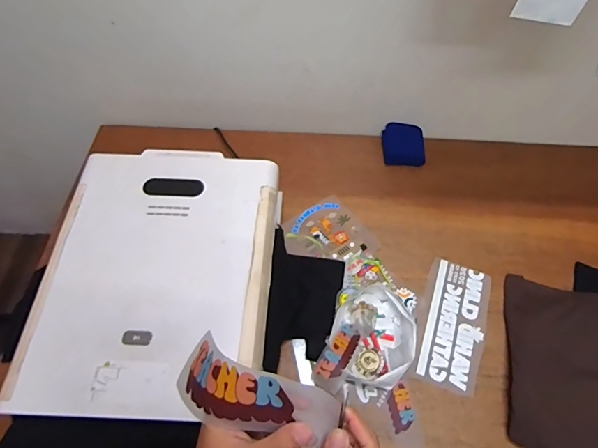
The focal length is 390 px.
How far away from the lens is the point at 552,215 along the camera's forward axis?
38.94 inches

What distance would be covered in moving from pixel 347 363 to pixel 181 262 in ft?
1.222

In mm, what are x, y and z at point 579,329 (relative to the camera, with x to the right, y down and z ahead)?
(583, 220, 803)

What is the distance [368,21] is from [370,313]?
0.657 meters

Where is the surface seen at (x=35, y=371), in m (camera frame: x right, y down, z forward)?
(-0.426, 0.239, 0.651)

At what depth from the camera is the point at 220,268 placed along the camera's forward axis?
72.6cm

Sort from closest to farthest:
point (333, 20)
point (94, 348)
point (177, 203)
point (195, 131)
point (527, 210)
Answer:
point (94, 348) → point (177, 203) → point (333, 20) → point (527, 210) → point (195, 131)

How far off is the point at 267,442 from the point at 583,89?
1101 millimetres

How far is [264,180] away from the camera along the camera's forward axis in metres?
0.825

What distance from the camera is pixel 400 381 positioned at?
0.793 meters

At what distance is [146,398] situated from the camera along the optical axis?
0.624 metres

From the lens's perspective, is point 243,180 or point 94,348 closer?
point 94,348

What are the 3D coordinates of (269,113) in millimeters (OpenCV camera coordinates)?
(-82, -313, 1123)

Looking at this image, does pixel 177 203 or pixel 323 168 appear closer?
pixel 177 203

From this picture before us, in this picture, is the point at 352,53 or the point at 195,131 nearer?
the point at 352,53

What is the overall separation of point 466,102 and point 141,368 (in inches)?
38.27

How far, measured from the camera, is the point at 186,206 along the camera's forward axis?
79.2 centimetres

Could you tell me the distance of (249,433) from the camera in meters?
0.343

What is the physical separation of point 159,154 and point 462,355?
2.522ft

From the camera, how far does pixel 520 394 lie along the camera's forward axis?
2.504ft

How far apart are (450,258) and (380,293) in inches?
8.22

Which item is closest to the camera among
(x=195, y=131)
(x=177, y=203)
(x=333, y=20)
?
(x=177, y=203)

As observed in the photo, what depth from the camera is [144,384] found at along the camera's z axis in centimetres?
63.0
